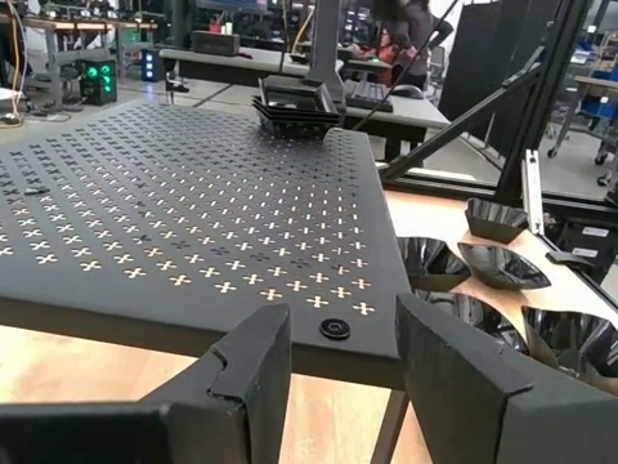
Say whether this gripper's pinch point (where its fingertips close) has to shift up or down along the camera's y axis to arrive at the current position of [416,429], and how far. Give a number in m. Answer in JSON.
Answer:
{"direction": "down", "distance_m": 0.125}

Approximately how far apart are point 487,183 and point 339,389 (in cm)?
66.6

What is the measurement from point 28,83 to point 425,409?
5.331 meters

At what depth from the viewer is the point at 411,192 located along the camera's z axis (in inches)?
32.10

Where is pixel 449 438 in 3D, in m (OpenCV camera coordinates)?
(0.026, 0.038, 0.076)

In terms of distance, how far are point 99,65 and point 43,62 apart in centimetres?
56.8

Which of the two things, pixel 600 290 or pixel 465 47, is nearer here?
pixel 600 290

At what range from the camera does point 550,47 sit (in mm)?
683

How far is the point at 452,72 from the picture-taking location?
3.862 metres

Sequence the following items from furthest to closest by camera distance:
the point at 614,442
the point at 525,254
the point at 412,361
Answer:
the point at 525,254 → the point at 412,361 → the point at 614,442

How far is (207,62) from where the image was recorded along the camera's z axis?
1169 millimetres

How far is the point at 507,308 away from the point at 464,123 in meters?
0.427

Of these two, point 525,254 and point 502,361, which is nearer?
point 502,361

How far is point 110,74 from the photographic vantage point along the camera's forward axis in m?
4.816

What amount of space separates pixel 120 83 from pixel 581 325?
19.381 ft

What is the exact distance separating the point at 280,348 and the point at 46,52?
17.634 ft

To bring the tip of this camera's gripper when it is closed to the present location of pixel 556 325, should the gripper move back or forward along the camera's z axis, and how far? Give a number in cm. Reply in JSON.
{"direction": "forward", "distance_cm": 26.9}

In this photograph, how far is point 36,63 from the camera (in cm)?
434.5

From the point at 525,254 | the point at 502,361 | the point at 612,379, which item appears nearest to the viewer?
the point at 502,361

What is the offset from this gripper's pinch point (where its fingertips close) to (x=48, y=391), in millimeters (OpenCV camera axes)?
(-196, 94, 183)

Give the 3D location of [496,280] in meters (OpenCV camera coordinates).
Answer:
(0.219, 0.057, 0.490)

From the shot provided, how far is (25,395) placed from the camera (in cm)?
28.8

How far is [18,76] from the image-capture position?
3974 millimetres

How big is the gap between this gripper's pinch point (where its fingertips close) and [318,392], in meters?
0.237

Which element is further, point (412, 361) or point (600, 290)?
point (600, 290)

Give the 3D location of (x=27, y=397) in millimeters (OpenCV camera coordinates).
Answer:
(-198, 117, 286)

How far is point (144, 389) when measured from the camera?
12.05 inches
